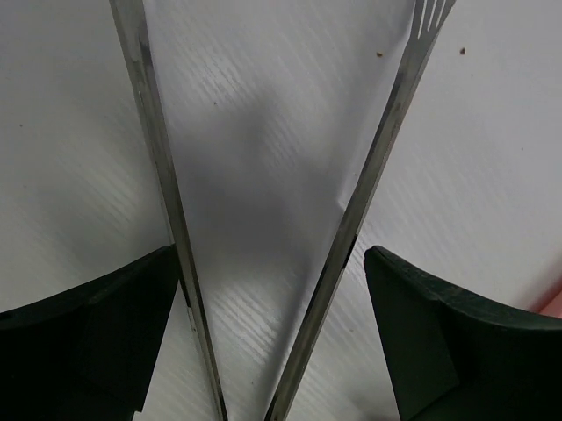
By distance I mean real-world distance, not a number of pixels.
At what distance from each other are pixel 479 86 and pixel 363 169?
0.215 ft

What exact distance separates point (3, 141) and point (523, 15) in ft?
0.731

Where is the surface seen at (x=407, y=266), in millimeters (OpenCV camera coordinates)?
(42, 17, 116)

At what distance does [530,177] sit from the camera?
16.9cm

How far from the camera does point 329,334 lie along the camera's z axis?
0.171 m

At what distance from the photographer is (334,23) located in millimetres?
139

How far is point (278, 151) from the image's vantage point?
0.148 meters

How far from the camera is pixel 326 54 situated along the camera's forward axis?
0.465ft

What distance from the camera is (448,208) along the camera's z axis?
0.543 ft

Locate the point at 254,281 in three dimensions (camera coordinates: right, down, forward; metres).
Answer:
(-0.014, 0.031, 0.159)

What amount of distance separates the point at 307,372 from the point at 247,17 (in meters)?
0.166

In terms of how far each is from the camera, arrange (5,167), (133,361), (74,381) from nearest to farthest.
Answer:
(74,381), (133,361), (5,167)

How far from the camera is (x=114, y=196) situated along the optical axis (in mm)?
142

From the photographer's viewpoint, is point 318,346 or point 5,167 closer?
point 5,167

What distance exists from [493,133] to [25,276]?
8.60 inches

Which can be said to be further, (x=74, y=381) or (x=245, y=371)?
(x=245, y=371)

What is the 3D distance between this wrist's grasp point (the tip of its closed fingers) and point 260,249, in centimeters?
0.8

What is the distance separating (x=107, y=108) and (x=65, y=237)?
0.056m

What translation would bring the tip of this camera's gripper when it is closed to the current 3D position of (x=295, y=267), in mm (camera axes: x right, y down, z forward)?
(11, 8, 11)

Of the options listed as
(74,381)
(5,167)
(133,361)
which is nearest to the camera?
(74,381)

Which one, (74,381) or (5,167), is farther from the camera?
(5,167)

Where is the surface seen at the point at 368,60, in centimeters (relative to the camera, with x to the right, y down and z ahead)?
(3.6, -6.6, 14.5)

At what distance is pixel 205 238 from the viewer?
151mm

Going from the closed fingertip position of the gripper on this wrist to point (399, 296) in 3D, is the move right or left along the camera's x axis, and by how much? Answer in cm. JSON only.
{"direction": "right", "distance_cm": 4.3}

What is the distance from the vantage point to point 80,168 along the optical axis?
13.7cm

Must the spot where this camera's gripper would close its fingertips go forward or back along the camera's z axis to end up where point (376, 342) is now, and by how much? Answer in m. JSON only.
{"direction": "forward", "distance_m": 0.027}

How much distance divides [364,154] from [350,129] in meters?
0.013
